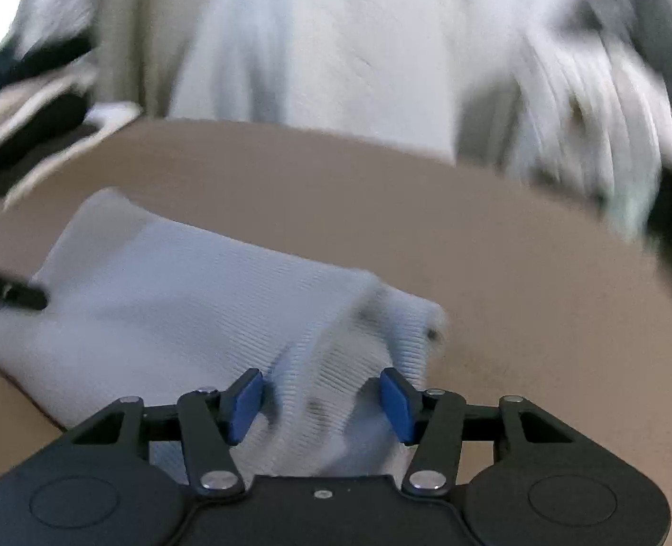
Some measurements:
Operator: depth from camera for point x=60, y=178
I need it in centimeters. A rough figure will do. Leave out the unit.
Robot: 36
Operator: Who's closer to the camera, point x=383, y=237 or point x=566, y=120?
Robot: point x=383, y=237
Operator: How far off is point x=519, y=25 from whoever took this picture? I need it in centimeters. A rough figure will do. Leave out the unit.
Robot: 73
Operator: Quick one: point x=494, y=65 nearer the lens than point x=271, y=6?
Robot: nope
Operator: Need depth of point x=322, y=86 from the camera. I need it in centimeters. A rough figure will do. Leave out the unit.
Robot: 79
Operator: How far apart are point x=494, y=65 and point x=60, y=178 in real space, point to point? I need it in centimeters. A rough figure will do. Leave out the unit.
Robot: 107
